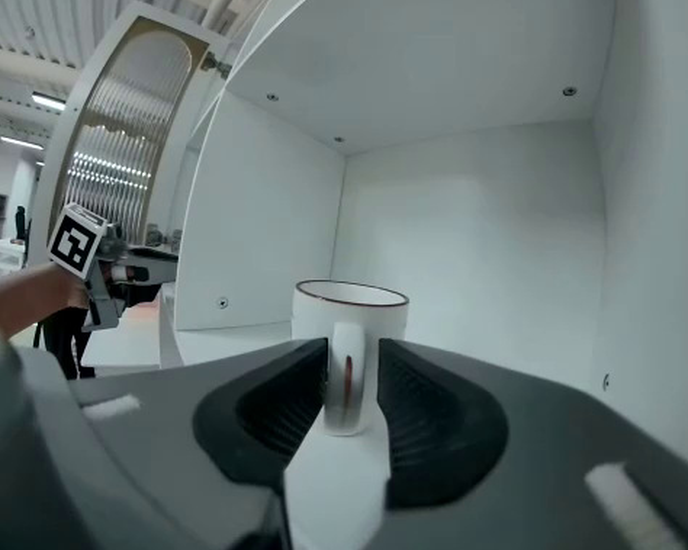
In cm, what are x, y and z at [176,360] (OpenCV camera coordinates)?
(-40.8, 22.5, 47.1)

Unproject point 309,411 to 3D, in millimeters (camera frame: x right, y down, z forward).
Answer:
(-17, 67, 102)

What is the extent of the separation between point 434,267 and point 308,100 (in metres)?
0.276

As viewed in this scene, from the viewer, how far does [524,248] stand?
0.663 ft

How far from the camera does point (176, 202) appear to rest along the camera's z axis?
0.408m

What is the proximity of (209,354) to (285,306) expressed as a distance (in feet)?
0.471

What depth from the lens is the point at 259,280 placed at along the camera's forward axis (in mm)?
300

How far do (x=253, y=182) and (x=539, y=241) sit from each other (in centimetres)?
35.6

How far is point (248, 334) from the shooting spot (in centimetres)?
27.1

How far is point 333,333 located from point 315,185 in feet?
0.948

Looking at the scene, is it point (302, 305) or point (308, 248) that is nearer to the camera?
point (302, 305)

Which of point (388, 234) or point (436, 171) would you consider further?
point (388, 234)

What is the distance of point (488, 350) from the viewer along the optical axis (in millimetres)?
232

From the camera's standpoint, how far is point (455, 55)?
0.124 meters

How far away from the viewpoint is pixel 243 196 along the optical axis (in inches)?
10.19

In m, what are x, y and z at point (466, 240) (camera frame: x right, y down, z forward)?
(0.151, -0.039, 0.247)

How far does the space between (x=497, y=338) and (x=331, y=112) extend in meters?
0.358

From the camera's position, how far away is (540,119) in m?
0.165

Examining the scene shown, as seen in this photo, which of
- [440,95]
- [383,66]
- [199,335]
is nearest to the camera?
[383,66]

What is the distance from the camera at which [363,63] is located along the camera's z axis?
0.156 meters

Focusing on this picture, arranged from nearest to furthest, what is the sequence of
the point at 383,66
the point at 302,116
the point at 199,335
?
the point at 383,66 < the point at 199,335 < the point at 302,116

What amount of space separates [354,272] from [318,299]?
9.99 inches

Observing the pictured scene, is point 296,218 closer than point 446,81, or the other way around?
point 446,81
